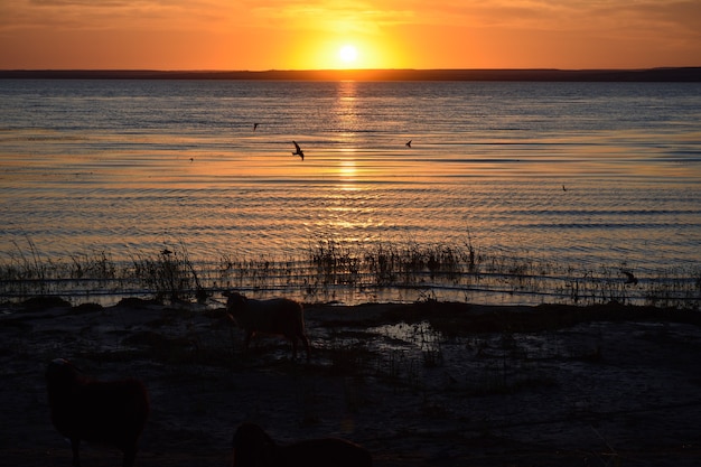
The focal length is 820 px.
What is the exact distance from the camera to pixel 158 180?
4575 centimetres

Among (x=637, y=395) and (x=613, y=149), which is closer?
(x=637, y=395)

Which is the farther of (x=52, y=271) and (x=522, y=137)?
(x=522, y=137)

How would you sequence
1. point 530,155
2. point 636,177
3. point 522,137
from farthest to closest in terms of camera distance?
point 522,137 → point 530,155 → point 636,177

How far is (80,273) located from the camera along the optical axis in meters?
23.8

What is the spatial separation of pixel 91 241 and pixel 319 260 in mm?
9174

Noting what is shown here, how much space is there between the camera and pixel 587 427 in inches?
440

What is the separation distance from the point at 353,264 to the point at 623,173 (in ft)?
93.6

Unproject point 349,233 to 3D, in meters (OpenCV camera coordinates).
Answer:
(-0.02, 0.00, 30.91)

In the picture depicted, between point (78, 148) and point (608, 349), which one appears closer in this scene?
point (608, 349)

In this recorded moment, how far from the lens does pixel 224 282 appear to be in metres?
23.2

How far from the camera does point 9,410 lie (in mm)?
11797

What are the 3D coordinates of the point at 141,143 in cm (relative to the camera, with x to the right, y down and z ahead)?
(-1771, -760, 6988)

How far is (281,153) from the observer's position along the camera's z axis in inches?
2463

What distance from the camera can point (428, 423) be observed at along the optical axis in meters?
11.4

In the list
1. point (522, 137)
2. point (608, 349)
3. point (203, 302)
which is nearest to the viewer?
point (608, 349)

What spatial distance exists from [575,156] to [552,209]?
966 inches

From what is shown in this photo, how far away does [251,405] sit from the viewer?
12.1 meters

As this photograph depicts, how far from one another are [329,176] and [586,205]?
55.6ft

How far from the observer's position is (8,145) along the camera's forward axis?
215 feet

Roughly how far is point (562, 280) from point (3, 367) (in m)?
15.5

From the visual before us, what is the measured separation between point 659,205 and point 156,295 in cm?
2431

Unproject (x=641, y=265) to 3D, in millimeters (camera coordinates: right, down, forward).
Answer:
(9060, 1012, 25688)
